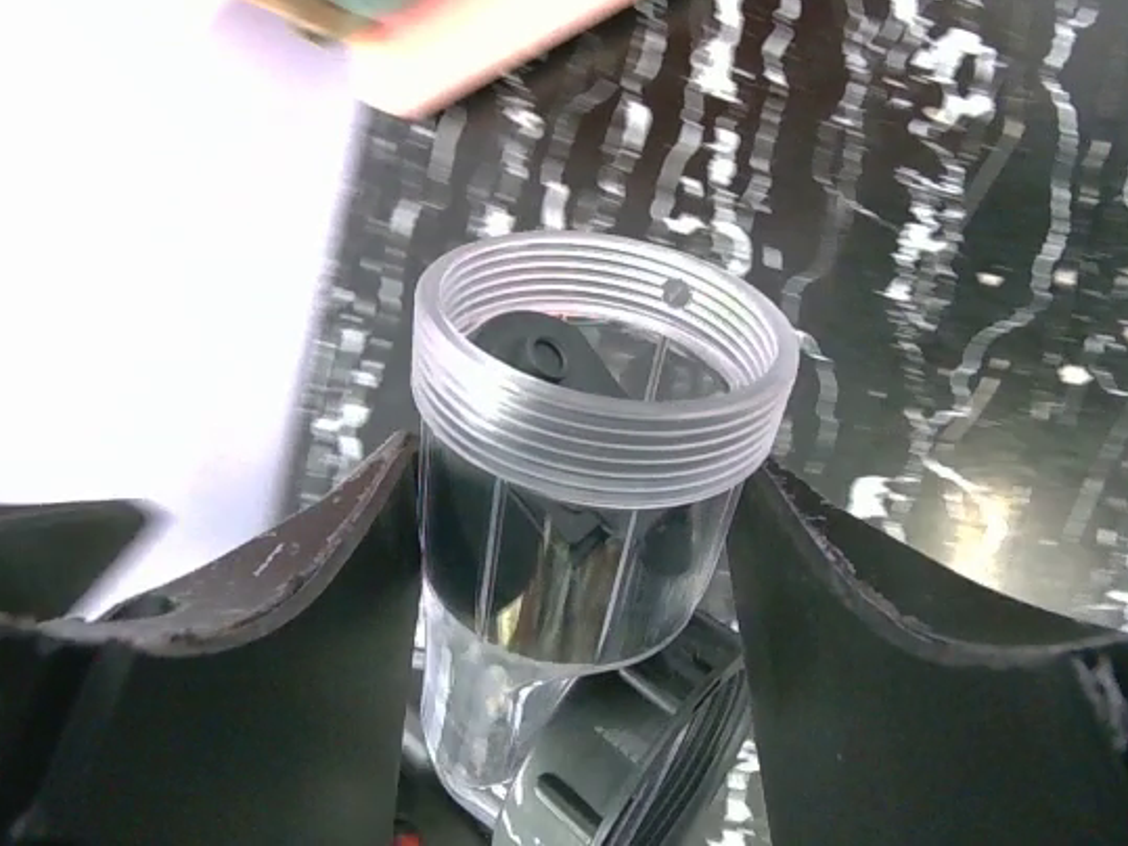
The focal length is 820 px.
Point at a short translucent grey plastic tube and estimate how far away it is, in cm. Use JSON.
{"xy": [607, 495], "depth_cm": 10.7}
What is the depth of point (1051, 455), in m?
0.292
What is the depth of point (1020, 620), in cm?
7.7
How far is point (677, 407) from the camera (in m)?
0.105
